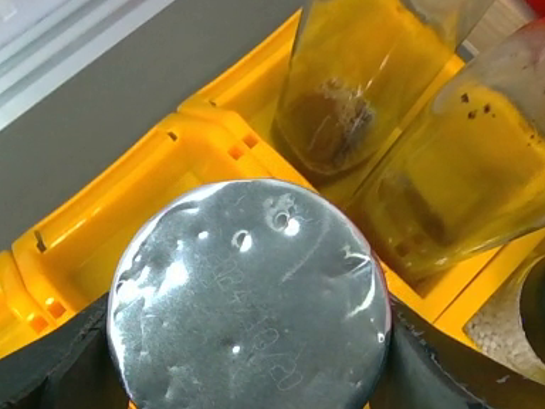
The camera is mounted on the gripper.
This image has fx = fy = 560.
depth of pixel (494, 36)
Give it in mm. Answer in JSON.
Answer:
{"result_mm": 369}
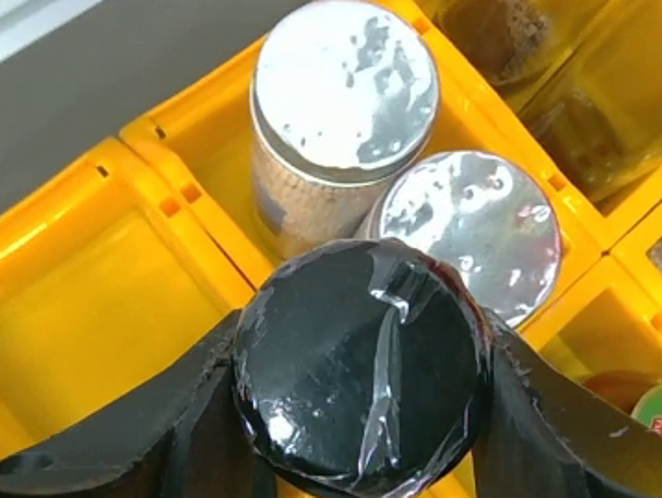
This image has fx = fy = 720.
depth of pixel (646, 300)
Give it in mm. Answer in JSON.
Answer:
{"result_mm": 291}
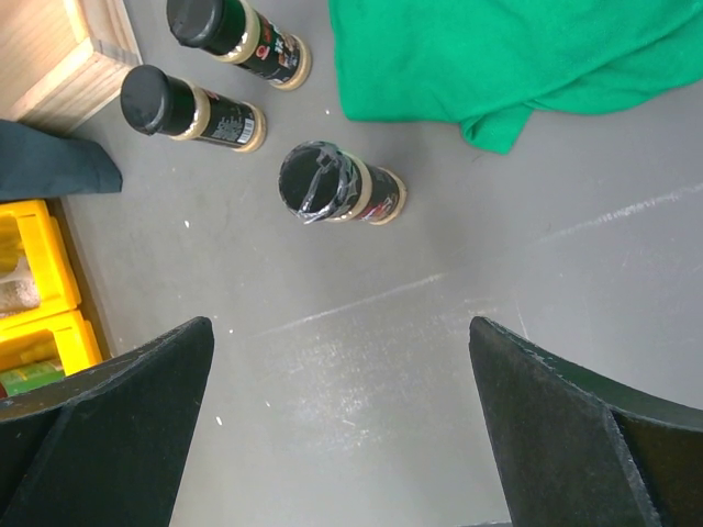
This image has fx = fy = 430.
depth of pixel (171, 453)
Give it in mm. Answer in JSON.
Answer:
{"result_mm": 116}
